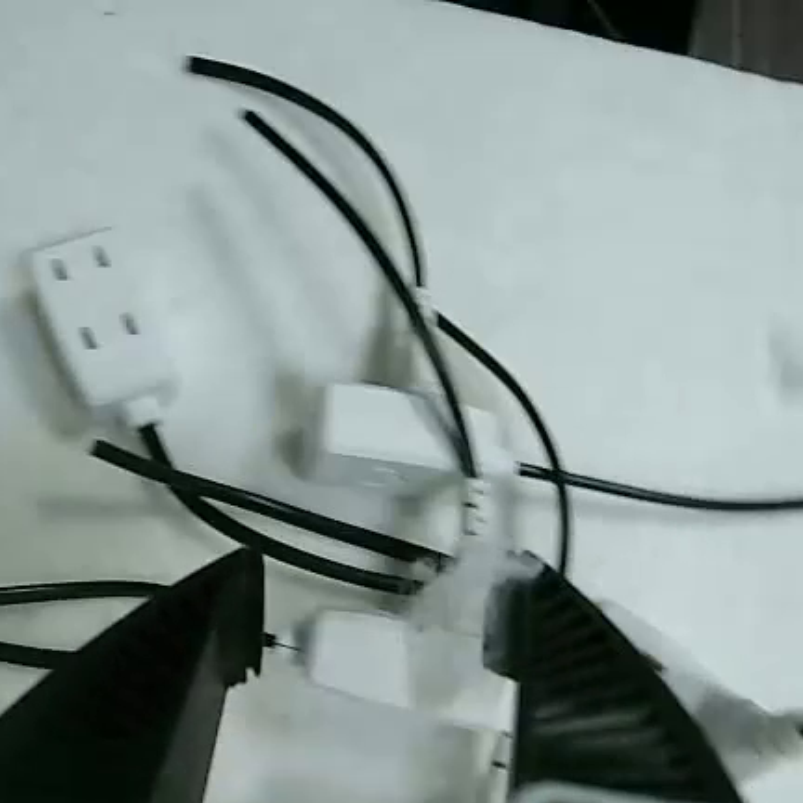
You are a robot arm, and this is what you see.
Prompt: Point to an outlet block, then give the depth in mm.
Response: (92, 322), 221 millimetres

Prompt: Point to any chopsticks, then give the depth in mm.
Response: Not in frame

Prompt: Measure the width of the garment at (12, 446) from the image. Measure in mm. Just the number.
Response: Not in the image

